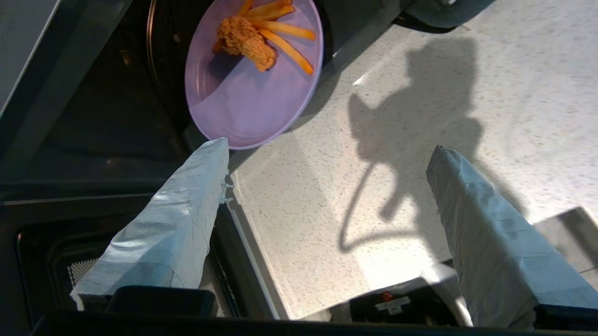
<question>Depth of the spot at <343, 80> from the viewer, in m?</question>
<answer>I'd say 0.376 metres.</answer>
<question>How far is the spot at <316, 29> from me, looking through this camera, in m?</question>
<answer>Roughly 0.309 metres.</answer>
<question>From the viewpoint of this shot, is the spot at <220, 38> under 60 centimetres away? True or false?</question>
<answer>True.</answer>
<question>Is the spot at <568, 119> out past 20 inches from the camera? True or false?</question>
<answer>False.</answer>
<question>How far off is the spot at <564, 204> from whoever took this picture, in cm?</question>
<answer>Approximately 27.0 centimetres.</answer>
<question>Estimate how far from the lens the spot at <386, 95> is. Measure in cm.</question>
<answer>Approximately 35.1 centimetres.</answer>
